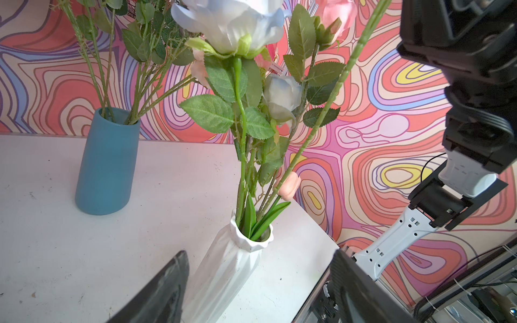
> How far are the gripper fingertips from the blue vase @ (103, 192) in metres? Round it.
0.43 meters.
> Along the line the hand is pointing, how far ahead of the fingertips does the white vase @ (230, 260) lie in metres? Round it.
The white vase @ (230, 260): 0.10 meters.
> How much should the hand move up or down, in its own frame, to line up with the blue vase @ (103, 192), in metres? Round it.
The up/down offset of the blue vase @ (103, 192) from the tool axis, in gripper coordinates, is 0.14 meters down.
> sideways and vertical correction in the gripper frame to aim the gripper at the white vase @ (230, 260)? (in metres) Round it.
The gripper should go 0.04 meters to the left and 0.14 meters down.
